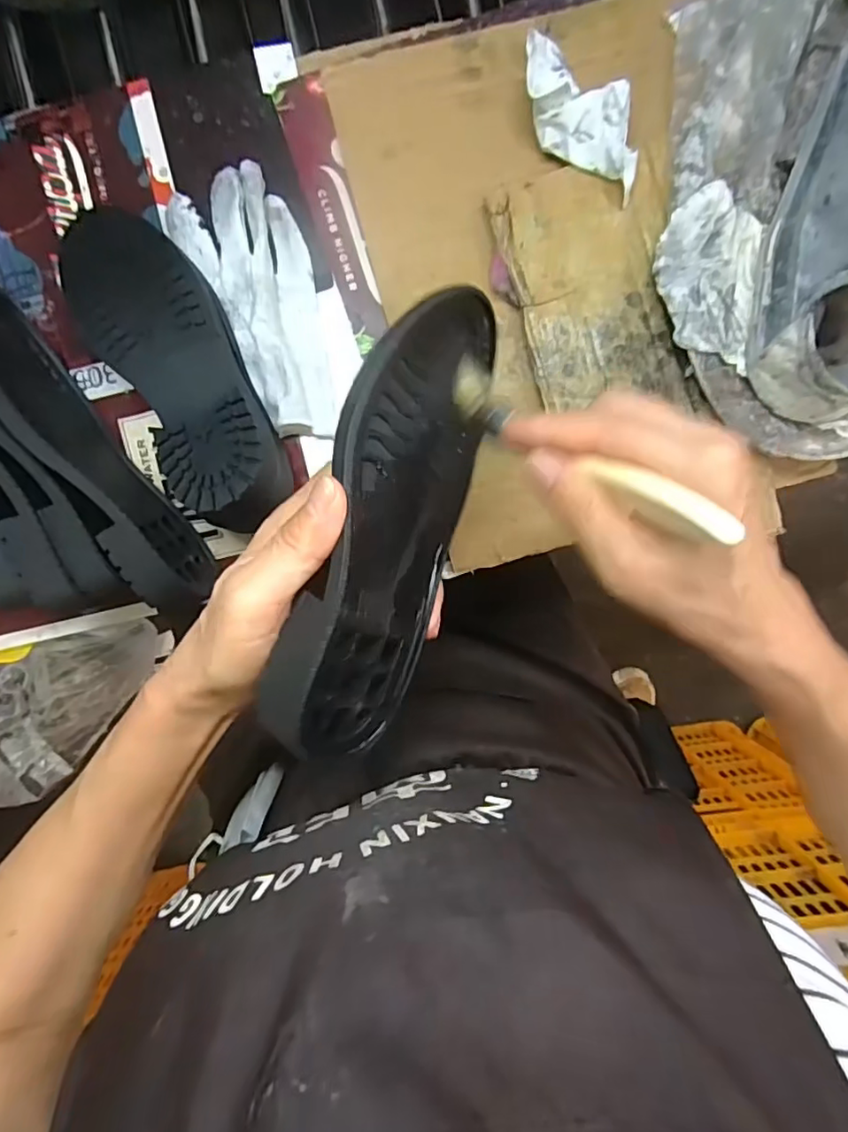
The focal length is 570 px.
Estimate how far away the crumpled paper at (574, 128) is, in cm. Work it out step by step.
Edge pixels: (528, 32), (624, 205)
Real span ≈ 11.7 cm
Span in pixels = √((624 - 528)² + (205 - 32)²) = 198 px
Depth = focal length × real span / span in pixels = 570 × 11.7 / 198 = 33.7 cm
